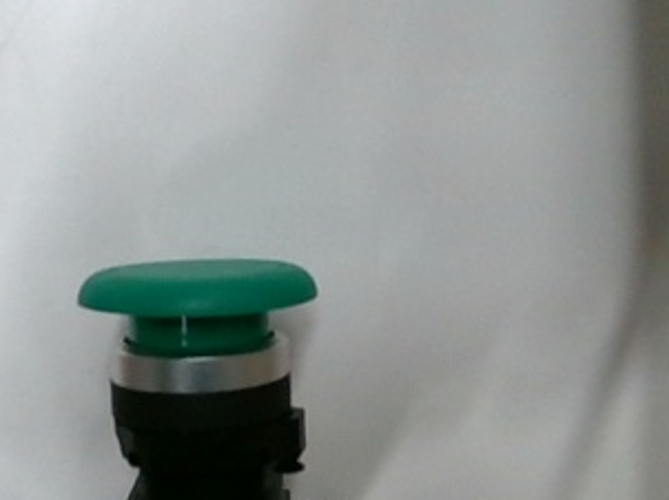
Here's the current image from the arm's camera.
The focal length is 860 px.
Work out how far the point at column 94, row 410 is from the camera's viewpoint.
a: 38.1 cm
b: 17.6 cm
b
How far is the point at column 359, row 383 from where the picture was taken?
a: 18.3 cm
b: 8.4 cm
a
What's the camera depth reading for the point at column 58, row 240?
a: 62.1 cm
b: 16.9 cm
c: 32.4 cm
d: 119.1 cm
b
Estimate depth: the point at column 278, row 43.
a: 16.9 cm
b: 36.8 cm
a
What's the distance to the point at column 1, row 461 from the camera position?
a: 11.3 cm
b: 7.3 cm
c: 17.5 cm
c
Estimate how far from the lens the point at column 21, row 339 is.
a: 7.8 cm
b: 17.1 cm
b
